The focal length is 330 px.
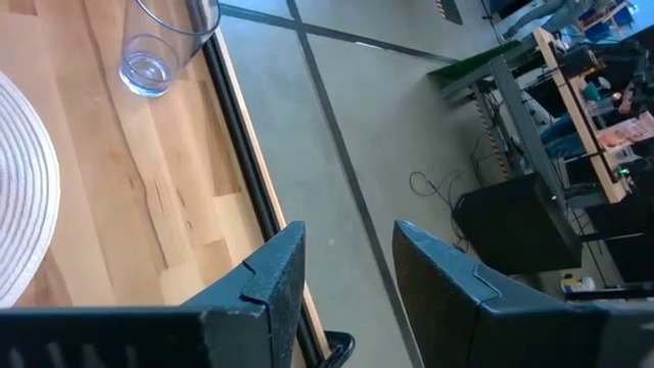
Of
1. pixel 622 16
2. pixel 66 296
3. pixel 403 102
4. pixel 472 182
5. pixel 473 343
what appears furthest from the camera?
pixel 622 16

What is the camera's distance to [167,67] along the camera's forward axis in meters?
0.364

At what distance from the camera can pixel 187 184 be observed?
425 millimetres

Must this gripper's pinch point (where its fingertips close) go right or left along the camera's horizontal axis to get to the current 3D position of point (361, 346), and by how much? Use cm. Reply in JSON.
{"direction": "right", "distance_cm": 15.4}

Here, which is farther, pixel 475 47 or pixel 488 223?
pixel 475 47

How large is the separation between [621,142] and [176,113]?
288.7 centimetres

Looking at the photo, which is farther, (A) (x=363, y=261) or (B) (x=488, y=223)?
(B) (x=488, y=223)

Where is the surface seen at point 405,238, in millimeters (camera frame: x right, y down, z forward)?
(22, 15, 95)

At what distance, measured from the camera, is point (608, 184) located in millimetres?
2149

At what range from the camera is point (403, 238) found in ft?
0.317

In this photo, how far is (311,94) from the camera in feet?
6.324

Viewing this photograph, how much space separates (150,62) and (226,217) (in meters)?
0.203

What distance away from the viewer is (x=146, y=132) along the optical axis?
16.26 inches

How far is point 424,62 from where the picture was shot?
9.818 feet

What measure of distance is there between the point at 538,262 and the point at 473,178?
83.7 cm

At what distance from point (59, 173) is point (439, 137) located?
8.738ft

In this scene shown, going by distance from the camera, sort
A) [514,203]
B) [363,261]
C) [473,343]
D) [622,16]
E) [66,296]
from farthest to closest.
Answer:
1. [622,16]
2. [514,203]
3. [363,261]
4. [66,296]
5. [473,343]

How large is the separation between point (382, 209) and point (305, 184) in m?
0.553

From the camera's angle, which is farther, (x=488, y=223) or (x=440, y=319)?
(x=488, y=223)

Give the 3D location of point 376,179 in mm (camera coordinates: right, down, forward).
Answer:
(306, -29, 2033)

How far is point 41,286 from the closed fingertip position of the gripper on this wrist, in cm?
34.9

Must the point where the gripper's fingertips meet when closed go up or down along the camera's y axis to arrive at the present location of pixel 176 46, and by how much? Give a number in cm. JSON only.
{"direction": "up", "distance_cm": 15.6}

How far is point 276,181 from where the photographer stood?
1575 mm

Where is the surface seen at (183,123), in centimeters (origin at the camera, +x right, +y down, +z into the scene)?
(-19.1, -8.2, 44.7)

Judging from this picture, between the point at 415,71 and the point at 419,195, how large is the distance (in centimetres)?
119.0

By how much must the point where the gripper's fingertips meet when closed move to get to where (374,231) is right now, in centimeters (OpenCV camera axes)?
(26.0, 24.6, 176.3)

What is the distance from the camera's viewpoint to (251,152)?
0.481m
